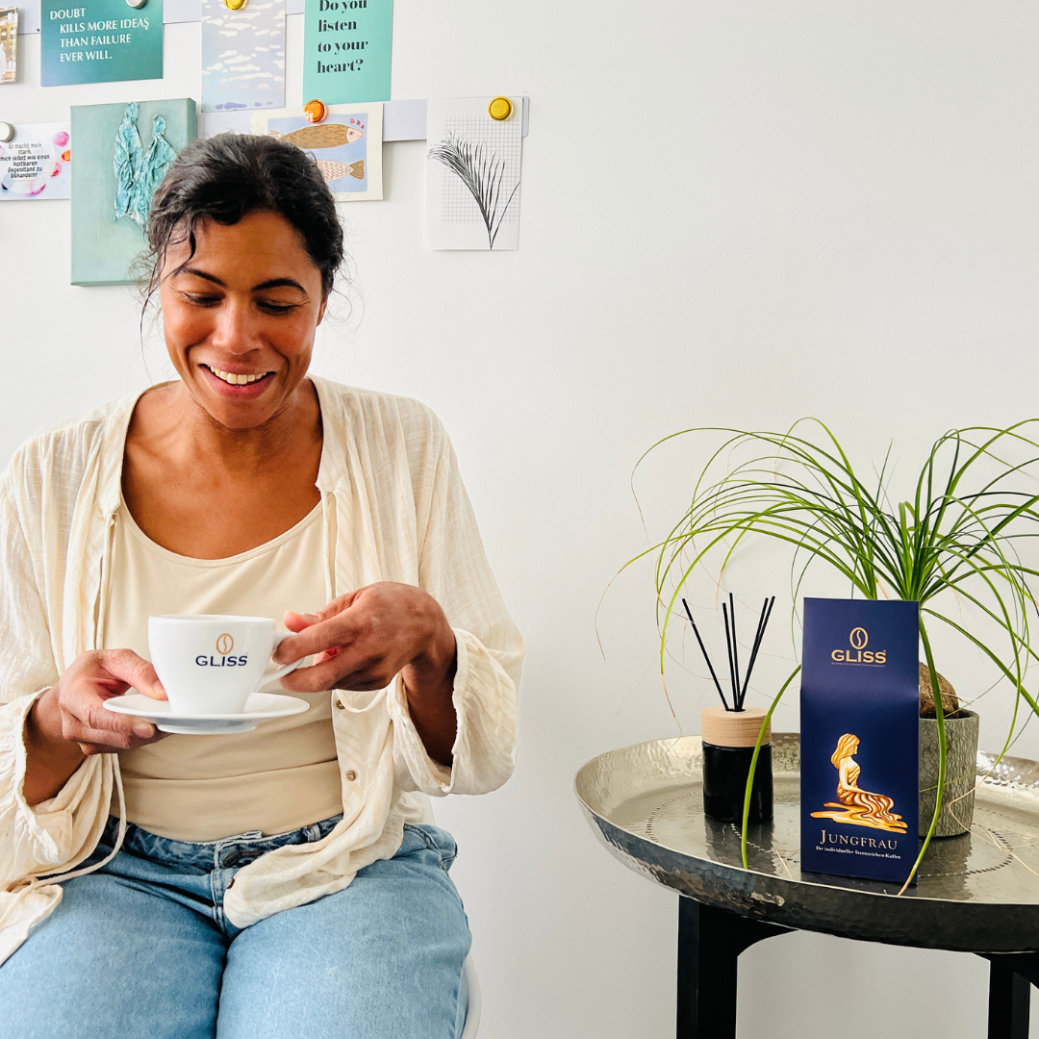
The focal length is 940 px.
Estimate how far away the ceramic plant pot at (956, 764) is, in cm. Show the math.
Edge pixels: (952, 713), (951, 836)
True size ≈ 11.2 cm
Size in the image = sqrt((952 - 951)^2 + (836 - 713)^2) = 123 px
Depth = focal length * true size / size in the image = 940 * 11.2 / 123 = 85.6 cm
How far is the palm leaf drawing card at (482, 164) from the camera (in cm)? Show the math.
Edge pixels: (477, 97), (473, 248)
True size ≈ 21.5 cm
Size in the image = sqrt((477 - 473)^2 + (248 - 97)^2) = 151 px
Depth = focal length * true size / size in the image = 940 * 21.5 / 151 = 133.8 cm
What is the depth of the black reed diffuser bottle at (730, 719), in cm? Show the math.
Edge pixels: (730, 594), (727, 822)
True size ≈ 22.4 cm
Size in the image = sqrt((730 - 727)^2 + (822 - 594)^2) = 228 px
Depth = focal length * true size / size in the image = 940 * 22.4 / 228 = 92.4 cm
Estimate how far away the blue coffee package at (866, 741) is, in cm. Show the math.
Edge pixels: (860, 599), (859, 878)
True size ≈ 22.6 cm
Size in the image = sqrt((860 - 859)^2 + (878 - 599)^2) = 279 px
Depth = focal length * true size / size in the image = 940 * 22.6 / 279 = 76.1 cm
